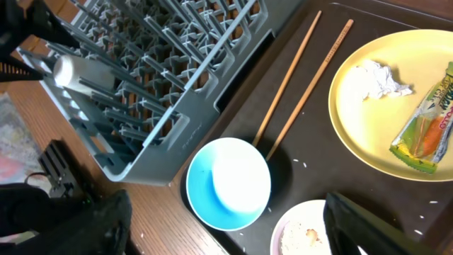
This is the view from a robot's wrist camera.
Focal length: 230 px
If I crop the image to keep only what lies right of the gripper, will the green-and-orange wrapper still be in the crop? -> Yes
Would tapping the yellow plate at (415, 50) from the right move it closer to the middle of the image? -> Yes
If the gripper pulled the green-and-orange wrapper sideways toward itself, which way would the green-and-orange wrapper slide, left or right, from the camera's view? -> Left
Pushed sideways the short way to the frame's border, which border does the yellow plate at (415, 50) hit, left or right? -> Right
